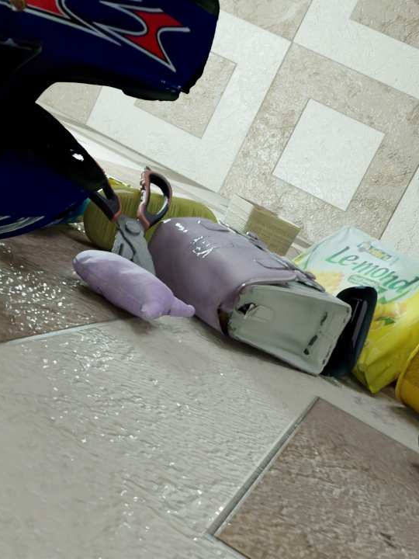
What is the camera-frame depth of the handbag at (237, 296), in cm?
74.9
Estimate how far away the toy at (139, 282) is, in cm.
61.6
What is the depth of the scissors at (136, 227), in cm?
73.8
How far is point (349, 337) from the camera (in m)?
0.75
